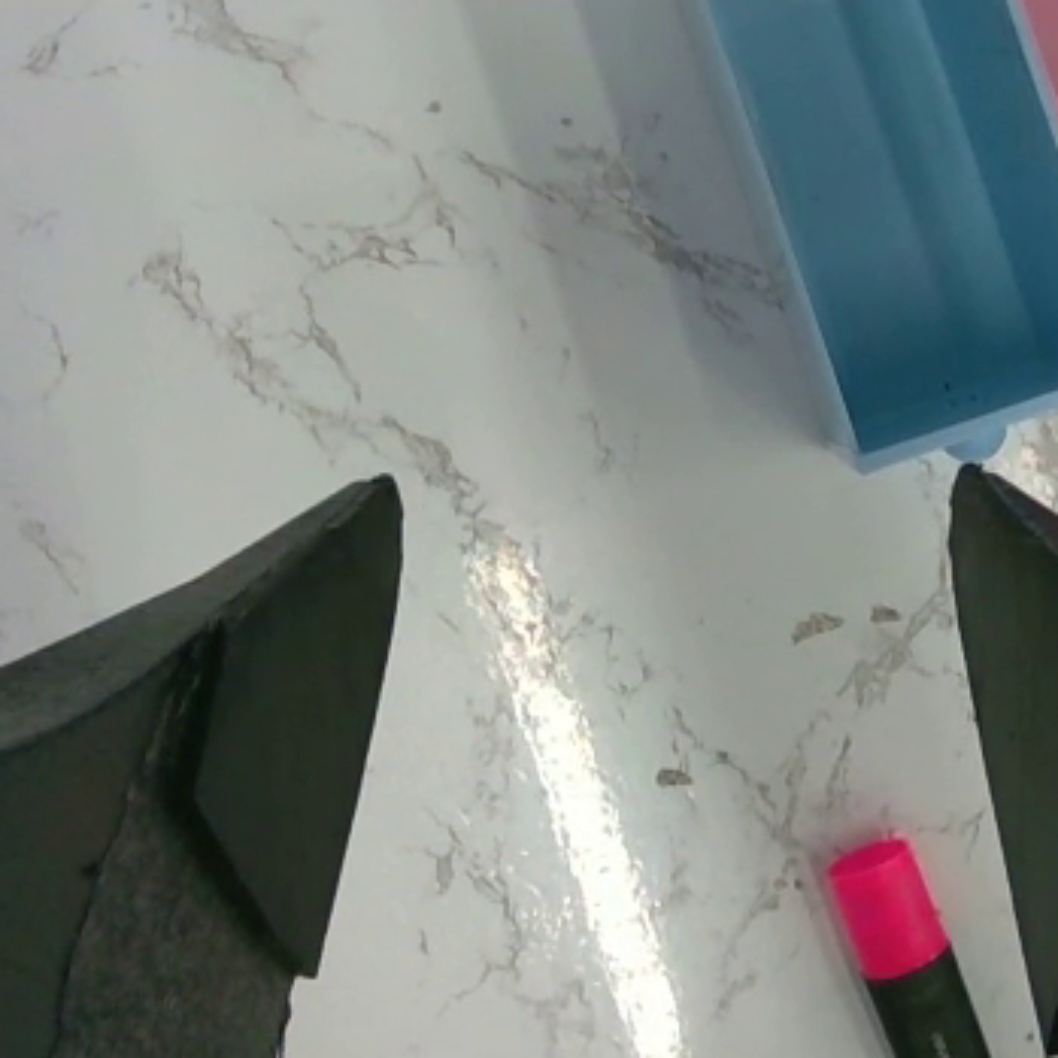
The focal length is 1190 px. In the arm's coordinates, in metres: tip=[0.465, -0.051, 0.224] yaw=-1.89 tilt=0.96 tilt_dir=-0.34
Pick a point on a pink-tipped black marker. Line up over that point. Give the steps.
Pink-tipped black marker: at (904, 956)
Where the gripper would land: (665, 471)
Error right in the image ≈ 0.067 m
Error up in the image ≈ -0.139 m
Image right, in the arm's axes = (cos(yaw), sin(yaw)) = (cos(-1.89), sin(-1.89)) = (-0.314, -0.949)
Image up, in the arm's axes = (-sin(yaw), cos(yaw)) = (0.949, -0.314)
Move = error right * image right + error up * image up = 0.067 * (-0.314, -0.949) + (-0.139) * (0.949, -0.314) = (-0.153, -0.020) m
New position = tip + move = (0.465, -0.051) + (-0.153, -0.020) = (0.312, -0.071) m
Length of the move = sqrt((-0.153)^2 + (-0.020)^2) = 0.154 m
Lined up to begin with (within 0.02 m)? 0.154 >= 0.02, so no
